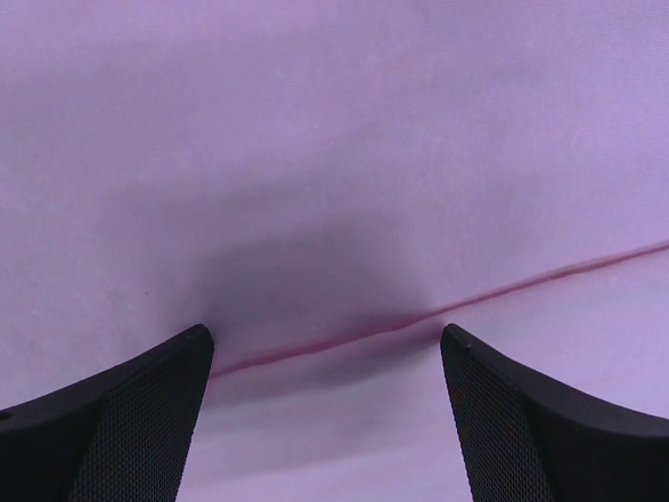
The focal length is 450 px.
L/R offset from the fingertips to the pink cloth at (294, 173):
Left 0.3 inches.
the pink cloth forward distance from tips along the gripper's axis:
1.1 inches.
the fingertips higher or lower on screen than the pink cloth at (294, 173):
Lower.
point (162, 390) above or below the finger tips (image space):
Below.
